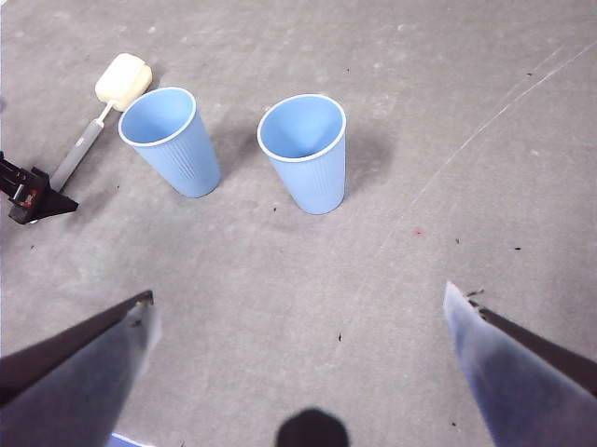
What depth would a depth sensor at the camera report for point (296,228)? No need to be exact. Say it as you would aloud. Forty-five centimetres
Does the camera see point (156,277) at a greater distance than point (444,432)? Yep
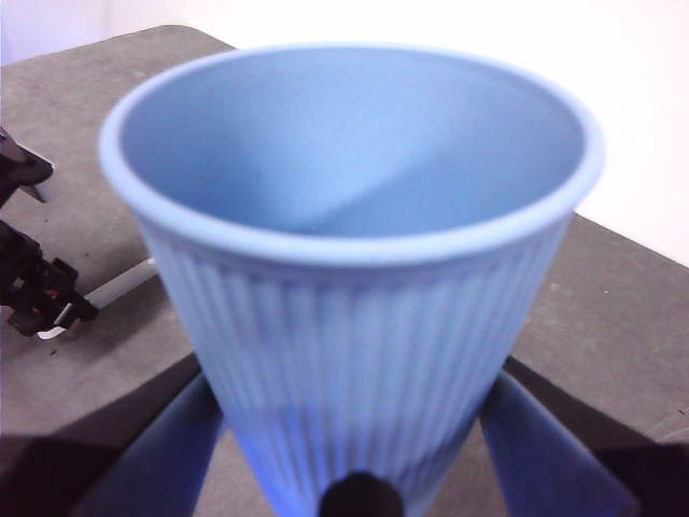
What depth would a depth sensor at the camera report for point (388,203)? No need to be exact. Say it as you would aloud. Twelve centimetres
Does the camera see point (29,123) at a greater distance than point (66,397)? Yep
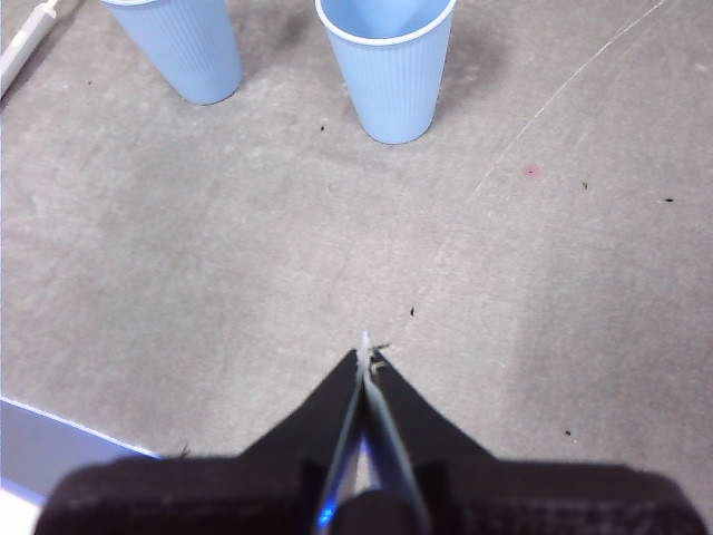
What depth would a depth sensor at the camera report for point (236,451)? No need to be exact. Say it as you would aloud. Thirty centimetres
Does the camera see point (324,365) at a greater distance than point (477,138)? Nope
